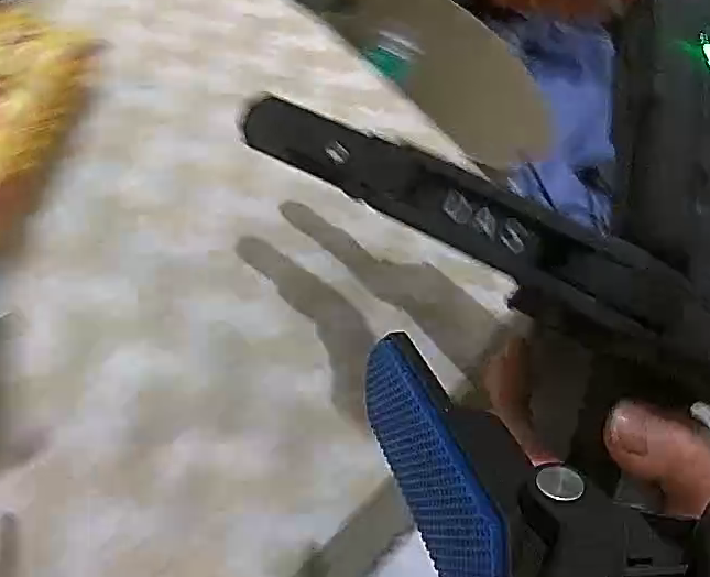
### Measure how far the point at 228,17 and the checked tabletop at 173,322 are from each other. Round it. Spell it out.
eight inches

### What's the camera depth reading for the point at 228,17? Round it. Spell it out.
fourteen inches

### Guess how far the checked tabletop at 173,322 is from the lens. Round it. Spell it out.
nine inches

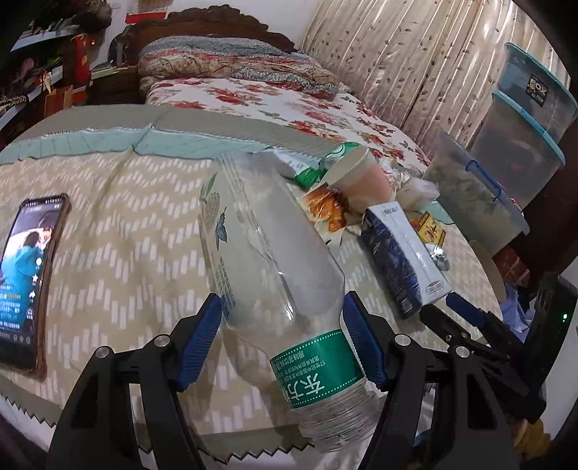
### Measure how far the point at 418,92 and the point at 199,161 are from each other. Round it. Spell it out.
sixty-two inches

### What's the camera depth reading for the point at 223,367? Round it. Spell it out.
five inches

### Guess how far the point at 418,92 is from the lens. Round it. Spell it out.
forty inches

